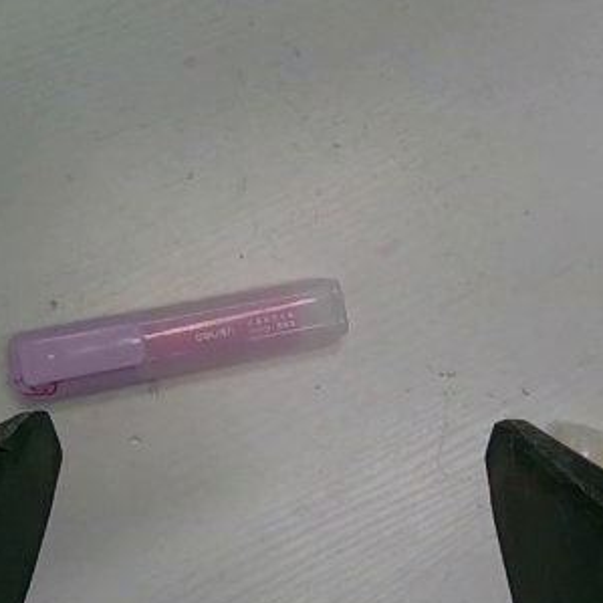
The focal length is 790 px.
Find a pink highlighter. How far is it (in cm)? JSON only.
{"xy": [158, 343], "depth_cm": 26.9}
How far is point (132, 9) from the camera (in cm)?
29.2
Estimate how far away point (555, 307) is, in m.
0.318
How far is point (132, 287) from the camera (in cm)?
28.4
